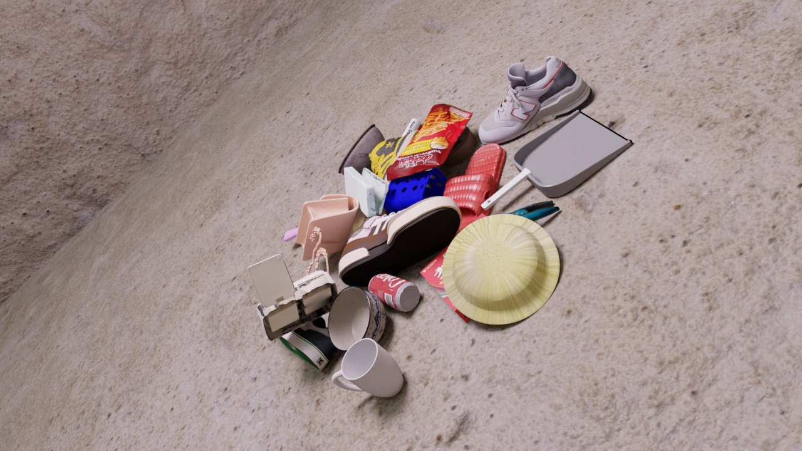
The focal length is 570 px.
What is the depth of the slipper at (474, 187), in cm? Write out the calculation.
Edges: (485, 145), (458, 231)
True span across the line of sight ≈ 17.3 cm
Span in pixels = √((485 - 458)² + (231 - 145)²) = 90 px
Depth = focal length · true span / span in pixels = 570 · 17.3 / 90 = 109.6 cm
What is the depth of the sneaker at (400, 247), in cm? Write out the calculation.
Edges: (338, 263), (461, 218)
True span across the line of sight ≈ 24.5 cm
Span in pixels = √((461 - 338)² + (263 - 218)²) = 131 px
Depth = focal length · true span / span in pixels = 570 · 24.5 / 131 = 106.6 cm
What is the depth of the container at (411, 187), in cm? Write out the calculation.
Edges: (384, 202), (447, 179)
True span across the line of sight ≈ 13.5 cm
Span in pixels = √((447 - 384)² + (202 - 179)²) = 67 px
Depth = focal length · true span / span in pixels = 570 · 13.5 / 67 = 114.9 cm
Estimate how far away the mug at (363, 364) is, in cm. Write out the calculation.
Edges: (343, 356), (401, 389)
True span across the line of sight ≈ 10.7 cm
Span in pixels = √((401 - 343)² + (389 - 356)²) = 67 px
Depth = focal length · true span / span in pixels = 570 · 10.7 / 67 = 91.0 cm
